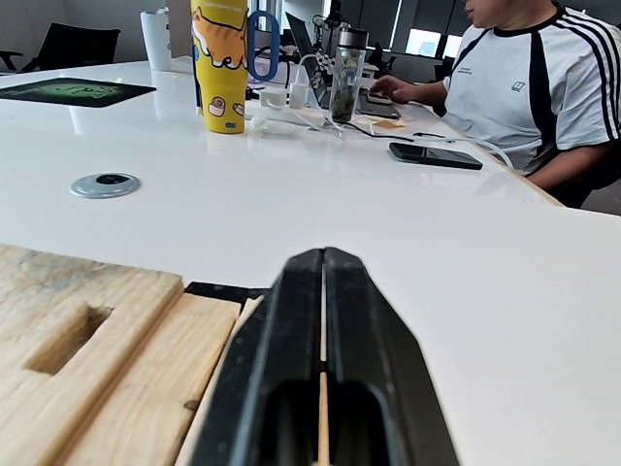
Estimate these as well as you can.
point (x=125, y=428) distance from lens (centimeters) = 10.6
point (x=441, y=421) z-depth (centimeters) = 5.3
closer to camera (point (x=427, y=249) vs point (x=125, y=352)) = point (x=125, y=352)
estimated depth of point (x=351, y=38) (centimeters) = 62.3
